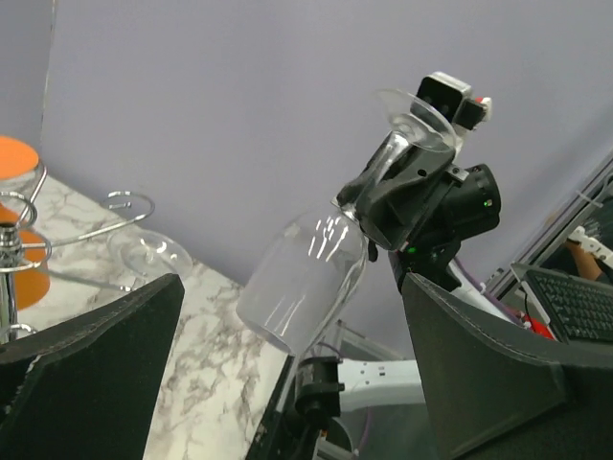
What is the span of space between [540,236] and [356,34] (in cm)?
48.6

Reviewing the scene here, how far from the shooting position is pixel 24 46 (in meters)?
0.714

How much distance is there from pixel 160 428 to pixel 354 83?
0.632 metres

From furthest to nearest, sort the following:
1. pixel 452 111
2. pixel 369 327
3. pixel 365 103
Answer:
1. pixel 369 327
2. pixel 365 103
3. pixel 452 111

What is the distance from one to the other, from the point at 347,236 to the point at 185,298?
1.944 feet

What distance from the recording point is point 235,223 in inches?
33.27

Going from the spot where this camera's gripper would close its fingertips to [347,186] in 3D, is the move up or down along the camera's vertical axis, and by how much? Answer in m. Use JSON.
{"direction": "up", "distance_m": 0.052}

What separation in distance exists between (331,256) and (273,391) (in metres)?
0.519

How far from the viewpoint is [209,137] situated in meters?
0.769

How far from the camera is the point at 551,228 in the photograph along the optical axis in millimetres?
669

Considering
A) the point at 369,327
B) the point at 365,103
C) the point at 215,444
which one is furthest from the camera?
the point at 369,327

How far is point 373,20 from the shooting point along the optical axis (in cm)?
60.9

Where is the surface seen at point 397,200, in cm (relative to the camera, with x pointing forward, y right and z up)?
(29.3, 6.8, 2.6)

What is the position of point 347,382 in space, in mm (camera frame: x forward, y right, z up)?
(549, 55, -217)

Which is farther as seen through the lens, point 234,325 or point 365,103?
point 234,325

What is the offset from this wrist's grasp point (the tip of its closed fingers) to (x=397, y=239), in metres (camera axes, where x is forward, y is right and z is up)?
(0.160, 0.079, 0.015)

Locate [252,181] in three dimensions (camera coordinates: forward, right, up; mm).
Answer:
(790, -121, 111)

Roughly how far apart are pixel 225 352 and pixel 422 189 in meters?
0.526

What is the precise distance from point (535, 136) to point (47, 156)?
41.19 inches

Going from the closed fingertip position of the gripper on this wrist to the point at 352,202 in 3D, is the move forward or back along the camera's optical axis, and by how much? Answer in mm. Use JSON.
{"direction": "forward", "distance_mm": 105}

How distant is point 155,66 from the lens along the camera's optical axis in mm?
732

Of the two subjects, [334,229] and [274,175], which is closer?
[334,229]

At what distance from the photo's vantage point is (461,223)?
39.6cm

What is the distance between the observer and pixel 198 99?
2.427 ft

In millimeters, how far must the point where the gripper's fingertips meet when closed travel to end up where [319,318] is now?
94

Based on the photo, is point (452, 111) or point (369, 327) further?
point (369, 327)

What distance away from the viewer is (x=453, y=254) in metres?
0.422
